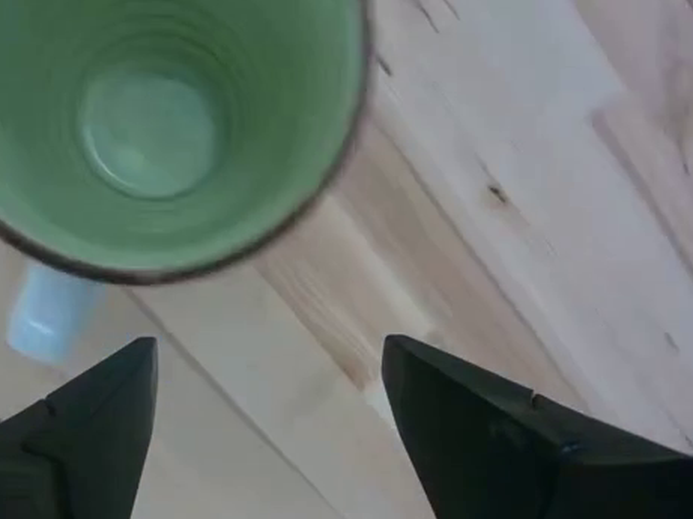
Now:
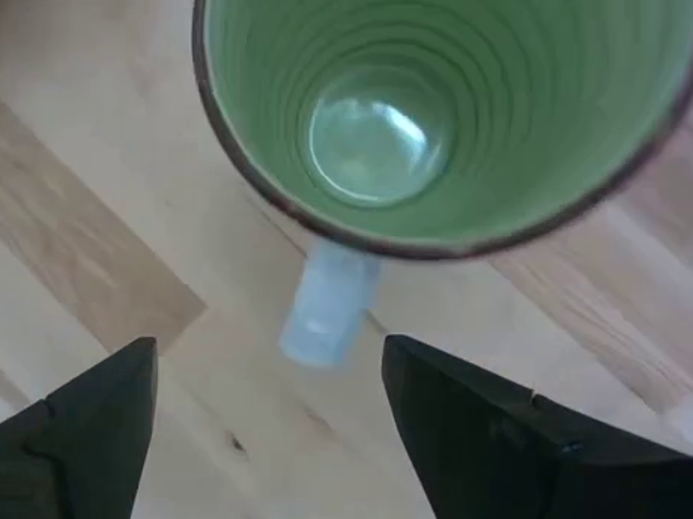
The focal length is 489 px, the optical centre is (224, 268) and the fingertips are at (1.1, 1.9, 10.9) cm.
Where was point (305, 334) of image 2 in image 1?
[28, 329]
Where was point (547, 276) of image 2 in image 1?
[290, 271]
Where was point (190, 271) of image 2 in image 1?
out of view
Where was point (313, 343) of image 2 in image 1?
[38, 340]
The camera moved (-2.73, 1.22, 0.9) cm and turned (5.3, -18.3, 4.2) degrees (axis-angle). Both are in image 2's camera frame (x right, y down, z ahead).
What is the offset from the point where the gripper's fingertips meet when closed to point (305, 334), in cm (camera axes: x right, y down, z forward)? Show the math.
Same point in image 1: (28, 329)
Lens distortion: small
Without the rotation = (28, 329) rotated by (-5.3, 18.3, -4.2) degrees = (198, 378)
Parallax in x = 198 - 305 = -107 px
Pixels from centre = 198 - 224 = -26 px
Depth = (focal length × move right - pixels from centre × move ahead) / parallax = (489 × (-2.73) - (-26) × 0.9) / (-107) = (-1334.97 - (-23.4)) / (-107) = -1311.57 / (-107) = 12.3 cm
Right of the camera = (x - centre x) × depth / focal length = (305 - 224) × 12.3 / 489 = 2.0 cm
Down from the camera = (y - centre y) × depth / focal length = (334 - 268) × 12.3 / 489 = 1.7 cm
From the fingertips = (right, down, depth) - fingertips = (2.0, 1.7, 12.3) - (1.1, 1.9, 10.9) = (0.9, -0.2, 1.4) cm
Between the fingers? maybe
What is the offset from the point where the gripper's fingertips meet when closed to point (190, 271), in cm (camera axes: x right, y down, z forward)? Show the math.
Same point in image 1: out of view, so can't triangulate
Depth by eye ≈ 20.2 cm
Right of the camera = (x - centre x) × depth / focal length = (190 - 224) × 20.2 / 489 = -1.4 cm
Down from the camera = (y - centre y) × depth / focal length = (271 - 268) × 20.2 / 489 = 0.1 cm
From the fingertips = (right, down, depth) - fingertips = (-1.4, 0.1, 20.2) - (1.1, 1.9, 10.9) = (-2.5, -1.8, 9.3) cm
Between the fingers? no
